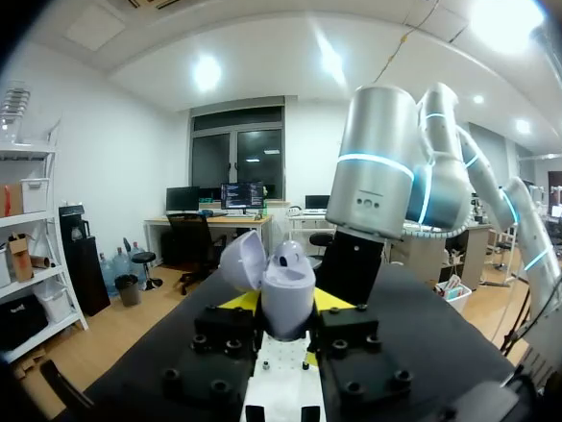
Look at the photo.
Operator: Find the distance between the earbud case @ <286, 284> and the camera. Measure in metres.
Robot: approx. 0.091 metres
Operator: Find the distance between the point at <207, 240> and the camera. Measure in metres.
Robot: approx. 1.803 metres
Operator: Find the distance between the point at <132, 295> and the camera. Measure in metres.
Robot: approx. 1.413 metres
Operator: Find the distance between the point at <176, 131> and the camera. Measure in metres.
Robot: approx. 2.989 metres
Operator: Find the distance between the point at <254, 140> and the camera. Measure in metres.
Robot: approx. 3.037 metres
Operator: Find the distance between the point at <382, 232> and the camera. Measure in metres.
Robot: approx. 0.183 metres
